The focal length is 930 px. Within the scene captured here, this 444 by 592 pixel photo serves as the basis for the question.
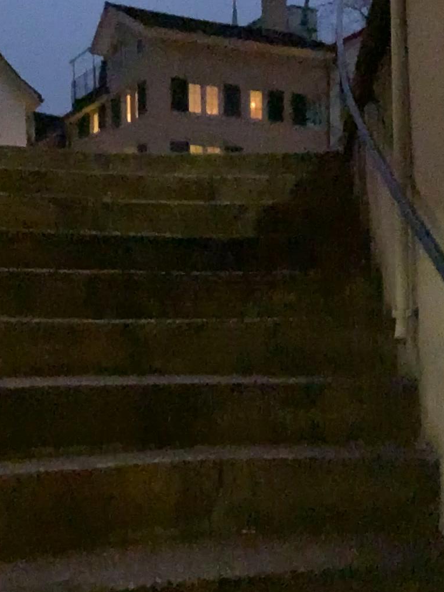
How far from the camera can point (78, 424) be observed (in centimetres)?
230

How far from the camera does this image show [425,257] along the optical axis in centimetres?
230

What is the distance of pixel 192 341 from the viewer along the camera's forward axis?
277 cm

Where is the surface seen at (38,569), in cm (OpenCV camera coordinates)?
(-34, 51, 172)

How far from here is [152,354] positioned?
8.75ft

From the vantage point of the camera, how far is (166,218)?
3.58 m

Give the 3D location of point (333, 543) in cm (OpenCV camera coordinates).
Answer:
(23, 52, 197)

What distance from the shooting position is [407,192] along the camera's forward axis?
94.5 inches

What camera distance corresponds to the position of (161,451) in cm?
221

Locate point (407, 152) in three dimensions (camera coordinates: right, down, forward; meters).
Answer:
(0.46, -0.36, 2.39)

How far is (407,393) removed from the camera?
2547mm

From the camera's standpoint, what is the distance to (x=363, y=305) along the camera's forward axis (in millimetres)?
3067
